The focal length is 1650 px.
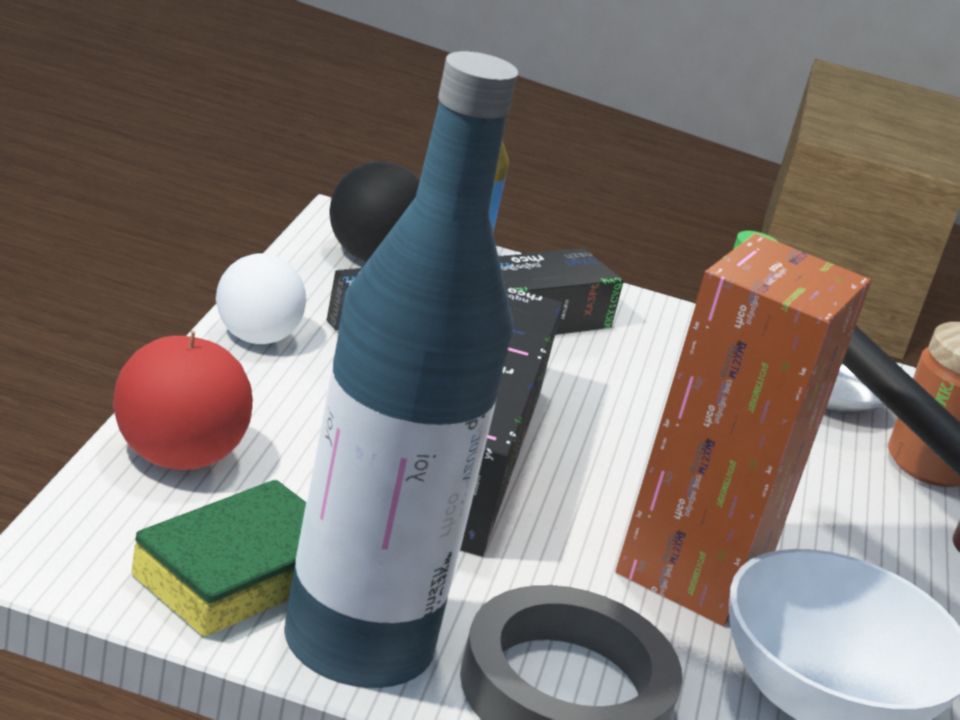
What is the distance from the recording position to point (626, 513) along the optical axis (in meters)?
0.965

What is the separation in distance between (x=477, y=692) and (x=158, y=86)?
3.027 meters

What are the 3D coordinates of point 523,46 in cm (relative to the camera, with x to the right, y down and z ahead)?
(11.0, -79.0, 414.9)

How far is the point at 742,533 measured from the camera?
0.861 m

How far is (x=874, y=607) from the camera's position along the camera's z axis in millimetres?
883

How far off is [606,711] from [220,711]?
18.3 centimetres

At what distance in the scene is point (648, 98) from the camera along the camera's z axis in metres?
4.073

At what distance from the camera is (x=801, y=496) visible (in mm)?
1023

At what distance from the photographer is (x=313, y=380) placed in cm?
102.5

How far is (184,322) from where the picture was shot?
8.991ft

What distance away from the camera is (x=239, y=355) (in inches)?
40.66

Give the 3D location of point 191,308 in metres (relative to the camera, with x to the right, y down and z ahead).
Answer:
(-0.488, -0.087, 2.787)

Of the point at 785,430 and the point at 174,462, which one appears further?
the point at 174,462

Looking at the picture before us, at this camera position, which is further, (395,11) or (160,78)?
(395,11)

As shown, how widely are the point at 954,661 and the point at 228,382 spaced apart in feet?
1.328

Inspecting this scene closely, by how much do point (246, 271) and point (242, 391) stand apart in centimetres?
14.8

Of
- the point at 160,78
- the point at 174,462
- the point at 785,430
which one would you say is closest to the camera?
the point at 785,430
